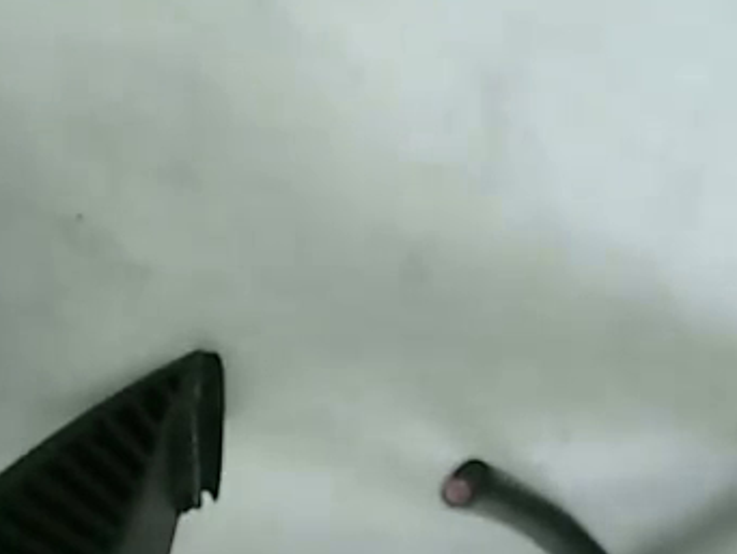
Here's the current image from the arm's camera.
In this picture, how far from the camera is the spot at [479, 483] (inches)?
5.0 in
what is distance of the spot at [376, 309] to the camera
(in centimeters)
12.0 cm
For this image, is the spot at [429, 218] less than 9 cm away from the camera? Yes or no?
No
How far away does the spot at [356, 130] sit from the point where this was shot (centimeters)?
11.1 cm
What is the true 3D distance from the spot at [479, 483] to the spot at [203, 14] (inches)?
2.7 in
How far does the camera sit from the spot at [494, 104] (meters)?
0.110 m
